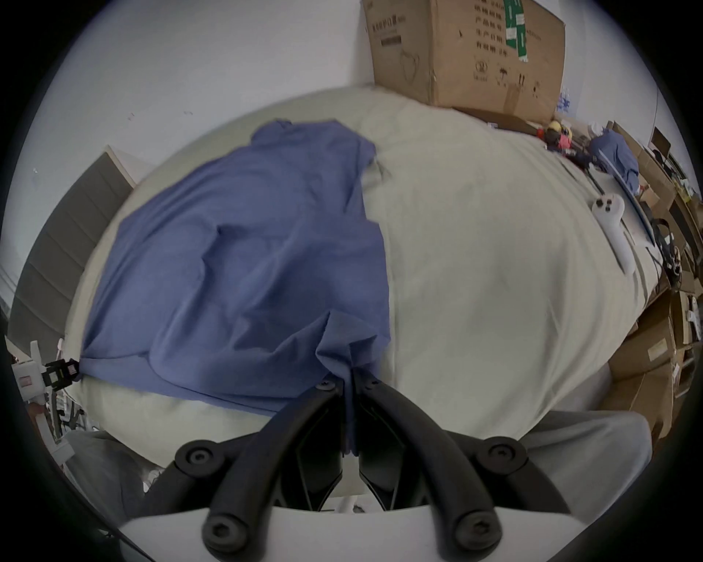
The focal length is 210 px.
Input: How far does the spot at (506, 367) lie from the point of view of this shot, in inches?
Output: I'd estimate 4.8 in.
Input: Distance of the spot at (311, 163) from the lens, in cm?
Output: Roughly 24.3 cm.
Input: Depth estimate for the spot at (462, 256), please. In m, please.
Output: It's about 0.160 m away.
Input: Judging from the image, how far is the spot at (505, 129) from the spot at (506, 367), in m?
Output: About 0.508 m, straight-line.
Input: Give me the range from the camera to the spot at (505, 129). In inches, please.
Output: The depth is 11.9 in.
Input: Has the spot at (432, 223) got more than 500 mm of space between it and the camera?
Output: no
